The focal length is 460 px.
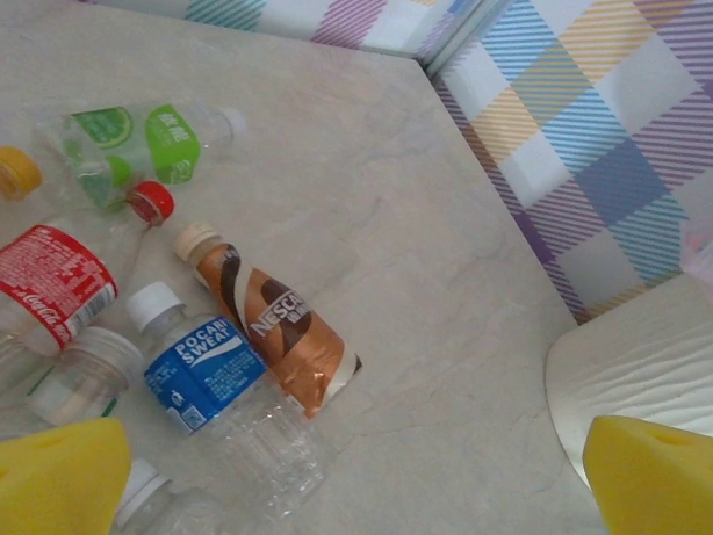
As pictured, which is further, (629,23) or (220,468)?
(629,23)

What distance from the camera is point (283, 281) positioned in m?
0.393

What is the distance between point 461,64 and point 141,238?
635mm

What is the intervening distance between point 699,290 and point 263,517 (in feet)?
1.171

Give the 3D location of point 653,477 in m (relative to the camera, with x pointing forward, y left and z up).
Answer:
(0.075, -0.049, -0.035)

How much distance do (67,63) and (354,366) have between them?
347 millimetres

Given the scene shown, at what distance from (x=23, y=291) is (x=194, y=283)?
0.128m

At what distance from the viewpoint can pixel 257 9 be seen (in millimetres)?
525

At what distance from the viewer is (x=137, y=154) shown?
1.014 ft

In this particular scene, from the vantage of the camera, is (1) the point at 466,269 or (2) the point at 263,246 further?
(1) the point at 466,269

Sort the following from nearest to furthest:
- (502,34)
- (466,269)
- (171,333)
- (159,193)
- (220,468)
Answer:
1. (171,333)
2. (220,468)
3. (159,193)
4. (466,269)
5. (502,34)

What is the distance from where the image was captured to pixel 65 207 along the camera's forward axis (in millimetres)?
313

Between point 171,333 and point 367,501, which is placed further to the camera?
point 367,501

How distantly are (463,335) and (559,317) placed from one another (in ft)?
0.635

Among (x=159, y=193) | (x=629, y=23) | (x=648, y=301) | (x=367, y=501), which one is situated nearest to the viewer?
(x=159, y=193)

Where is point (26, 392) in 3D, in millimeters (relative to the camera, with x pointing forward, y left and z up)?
(238, 176, -67)

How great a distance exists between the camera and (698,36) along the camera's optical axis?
529 mm

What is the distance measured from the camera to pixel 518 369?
1.656ft

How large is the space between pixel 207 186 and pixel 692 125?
56.5 cm

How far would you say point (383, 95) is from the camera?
628 millimetres

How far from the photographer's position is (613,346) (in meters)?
0.412

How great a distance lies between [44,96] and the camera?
353 mm

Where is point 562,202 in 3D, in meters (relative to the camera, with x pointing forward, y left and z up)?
(0.678, -0.306, 0.097)
